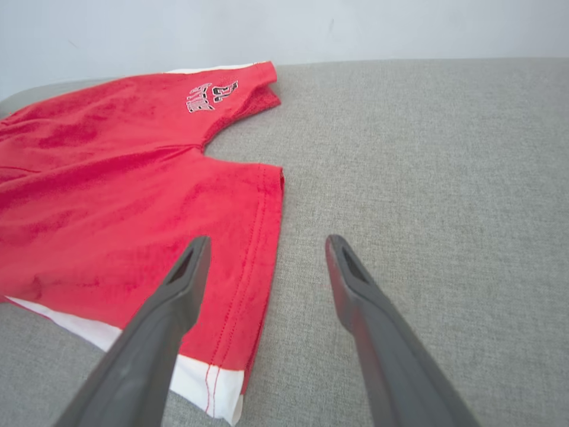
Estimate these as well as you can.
[INFO] the surface at column 57, row 241 camera depth: 20.2 cm
[INFO] far object the surface at column 239, row 22 vs the surface at column 13, row 126: the surface at column 239, row 22
[INFO] distance from camera to the surface at column 51, row 210: 21.8 cm
[INFO] the surface at column 57, row 241 to the surface at column 239, row 48 dist: 44.4 cm
